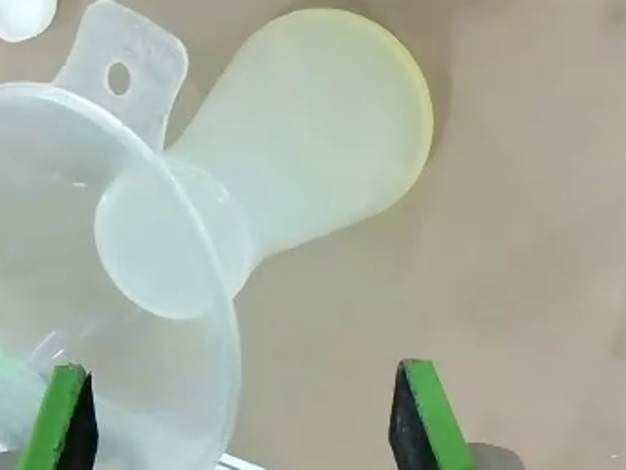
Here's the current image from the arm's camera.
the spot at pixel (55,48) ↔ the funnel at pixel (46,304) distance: 24 cm
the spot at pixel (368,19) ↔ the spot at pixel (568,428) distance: 25 cm
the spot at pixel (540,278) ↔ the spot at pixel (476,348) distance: 5 cm
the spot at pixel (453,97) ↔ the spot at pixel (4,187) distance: 21 cm
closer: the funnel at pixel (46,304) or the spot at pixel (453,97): the funnel at pixel (46,304)
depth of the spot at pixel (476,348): 35 cm
